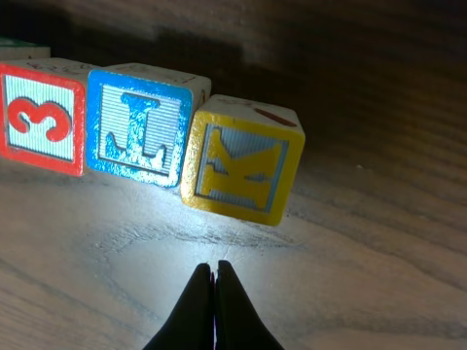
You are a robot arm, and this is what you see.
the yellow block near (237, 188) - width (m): 0.03
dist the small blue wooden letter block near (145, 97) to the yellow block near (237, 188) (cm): 3
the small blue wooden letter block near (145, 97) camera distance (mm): 84
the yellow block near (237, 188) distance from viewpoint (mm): 88
